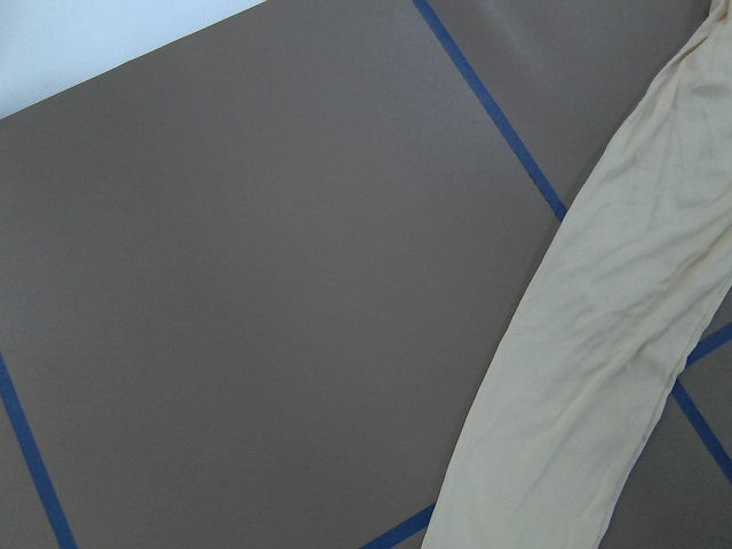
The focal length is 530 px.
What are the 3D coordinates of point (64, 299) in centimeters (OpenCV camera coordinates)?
(-21.1, 1.5, 37.0)

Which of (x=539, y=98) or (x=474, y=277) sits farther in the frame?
(x=539, y=98)

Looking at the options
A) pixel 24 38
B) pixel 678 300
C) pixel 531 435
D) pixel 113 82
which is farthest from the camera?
pixel 24 38

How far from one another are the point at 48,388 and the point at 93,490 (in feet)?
0.244

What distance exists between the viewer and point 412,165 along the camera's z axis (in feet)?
1.314

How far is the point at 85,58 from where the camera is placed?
532mm

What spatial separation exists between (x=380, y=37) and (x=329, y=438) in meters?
0.310

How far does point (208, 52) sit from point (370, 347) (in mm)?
265

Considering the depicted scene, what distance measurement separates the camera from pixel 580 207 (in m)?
0.392

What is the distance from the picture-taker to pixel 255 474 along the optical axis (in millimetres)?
347

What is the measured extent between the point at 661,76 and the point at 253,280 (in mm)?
357

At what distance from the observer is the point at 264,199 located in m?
0.391

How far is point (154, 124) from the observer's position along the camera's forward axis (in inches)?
15.89

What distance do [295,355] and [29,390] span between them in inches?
7.06

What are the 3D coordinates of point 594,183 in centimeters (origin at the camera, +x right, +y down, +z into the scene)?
(16.9, -7.0, 39.6)

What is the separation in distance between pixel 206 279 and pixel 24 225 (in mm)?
139

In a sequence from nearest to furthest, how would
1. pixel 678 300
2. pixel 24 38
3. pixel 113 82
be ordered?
pixel 678 300 < pixel 113 82 < pixel 24 38

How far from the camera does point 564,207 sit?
15.59 inches

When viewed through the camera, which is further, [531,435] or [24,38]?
[24,38]

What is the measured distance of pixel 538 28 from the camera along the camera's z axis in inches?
16.99

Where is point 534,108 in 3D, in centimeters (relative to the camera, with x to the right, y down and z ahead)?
(13.1, -13.2, 41.4)

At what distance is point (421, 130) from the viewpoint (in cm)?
40.8
